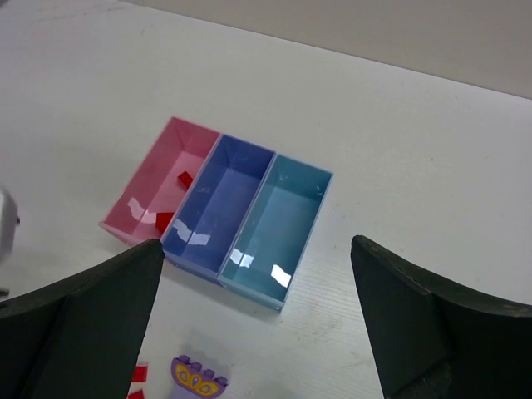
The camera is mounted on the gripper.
Input: If the gripper was sweeping rightward in the camera view to line up with the small red plastic brick near x=184, y=179 and stopped now, which describes its error, stopped short or overshot?
Output: overshot
Input: Quick one, camera's view: which side of the small red plastic brick near x=184, y=179 is closer to the gripper, left or right?
Output: right
Input: If the pink bin near x=181, y=149 were pushed a little toward the right edge of the frame, would it get farther from the centre?
Output: no
